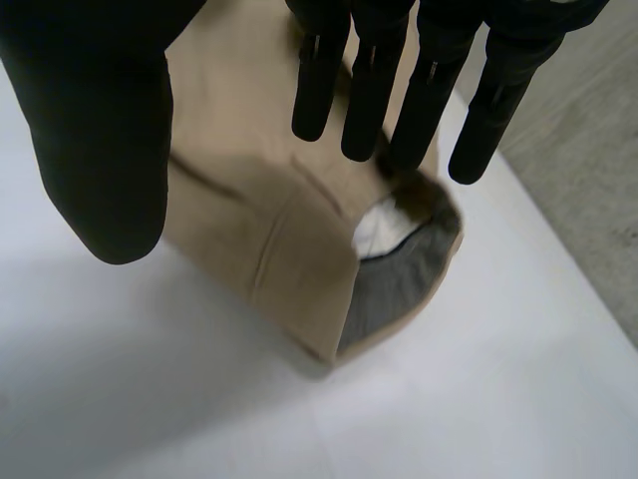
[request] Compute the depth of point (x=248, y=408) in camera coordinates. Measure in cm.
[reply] ~14.9 centimeters
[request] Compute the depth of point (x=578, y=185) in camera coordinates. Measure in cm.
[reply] ~56.3 centimeters
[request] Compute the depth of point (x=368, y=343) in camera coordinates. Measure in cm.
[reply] ~20.3 centimeters
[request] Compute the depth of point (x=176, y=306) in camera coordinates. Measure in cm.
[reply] ~15.4 centimeters
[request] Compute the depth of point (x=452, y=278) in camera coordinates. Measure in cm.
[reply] ~29.7 centimeters
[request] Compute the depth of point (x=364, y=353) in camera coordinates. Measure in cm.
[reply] ~20.0 centimeters
